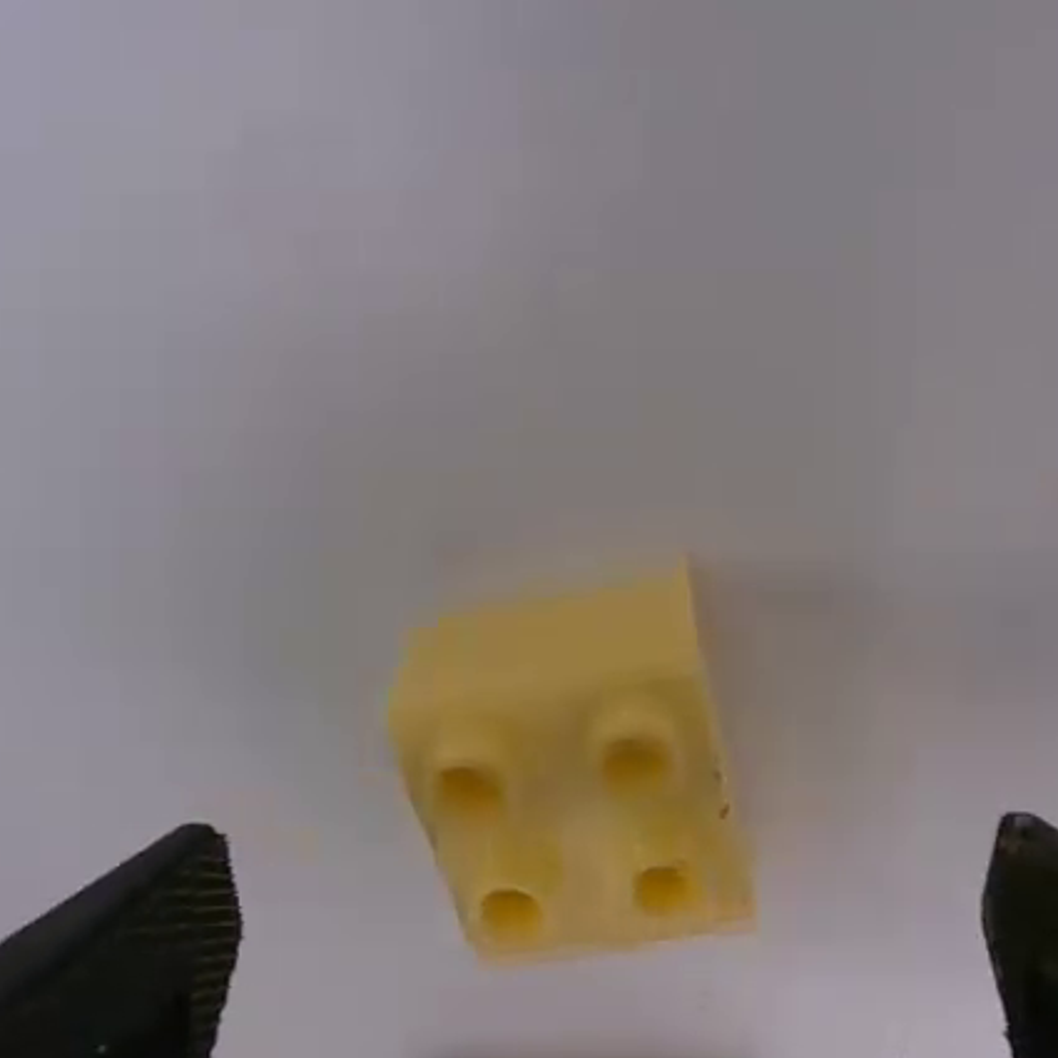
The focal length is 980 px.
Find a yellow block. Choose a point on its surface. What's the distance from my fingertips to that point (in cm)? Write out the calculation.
Where the fingertips would meet: pixel (607, 877), depth: about 9.5 cm
Yellow block: pixel (551, 720), depth: about 9.0 cm
Ahead = object depth - fingertip depth = 9.0 - 9.5 = -0.5 cm
Right of the fingertips: about -0.5 cm
Down from the fingertips: about -1.6 cm
Distance = sqrt(ahead^2 + right^2 + down^2) = sqrt((-0.5)^2 + (-0.5)^2 + (-1.6)^2) = 1.7 cm
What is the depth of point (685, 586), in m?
0.102
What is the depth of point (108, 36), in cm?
8.5
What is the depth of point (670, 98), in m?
0.086
